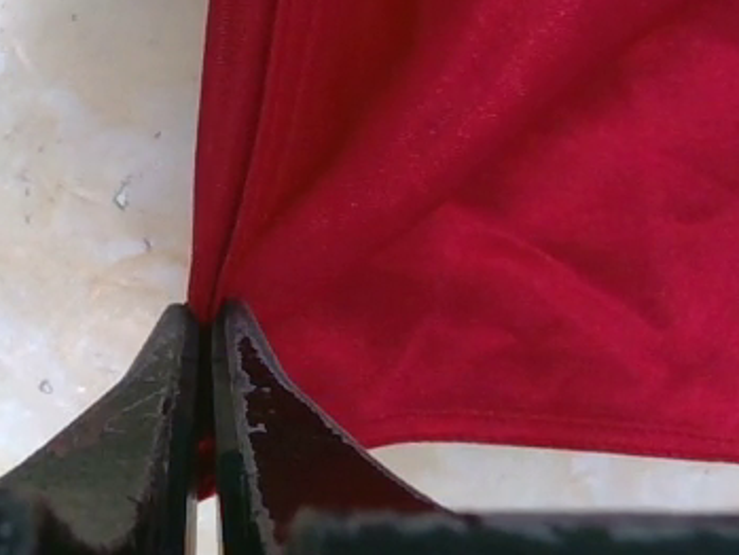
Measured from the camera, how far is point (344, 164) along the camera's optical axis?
175mm

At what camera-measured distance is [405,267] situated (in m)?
0.193

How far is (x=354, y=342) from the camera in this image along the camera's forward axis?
19.6 cm

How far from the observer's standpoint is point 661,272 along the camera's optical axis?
209 mm

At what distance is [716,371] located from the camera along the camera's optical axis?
0.223 m

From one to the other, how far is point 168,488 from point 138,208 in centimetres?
10.6

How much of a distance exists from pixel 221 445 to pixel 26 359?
111 mm

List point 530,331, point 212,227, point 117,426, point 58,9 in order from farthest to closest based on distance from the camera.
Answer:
point 530,331 → point 212,227 → point 58,9 → point 117,426

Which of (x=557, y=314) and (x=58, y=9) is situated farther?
(x=557, y=314)

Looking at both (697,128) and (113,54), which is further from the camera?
(697,128)

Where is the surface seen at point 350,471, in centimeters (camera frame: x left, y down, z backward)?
(0.2, 1.7, -8.4)

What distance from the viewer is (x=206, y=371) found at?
0.112 metres

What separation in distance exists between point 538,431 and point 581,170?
61mm

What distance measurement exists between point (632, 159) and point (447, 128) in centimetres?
4.4

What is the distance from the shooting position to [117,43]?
0.163 meters

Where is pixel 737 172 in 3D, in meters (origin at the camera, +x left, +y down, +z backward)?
(-0.076, -0.023, -0.204)

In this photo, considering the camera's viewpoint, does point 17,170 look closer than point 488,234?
Yes

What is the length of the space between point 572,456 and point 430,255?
2.73 inches

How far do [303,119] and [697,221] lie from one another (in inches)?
3.56

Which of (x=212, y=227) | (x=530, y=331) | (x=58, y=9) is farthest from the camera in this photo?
(x=530, y=331)

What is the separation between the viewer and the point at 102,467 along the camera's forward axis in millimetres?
81

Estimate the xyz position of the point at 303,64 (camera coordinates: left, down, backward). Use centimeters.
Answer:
(1.2, -3.9, -16.6)

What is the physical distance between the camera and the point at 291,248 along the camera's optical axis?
17.9cm
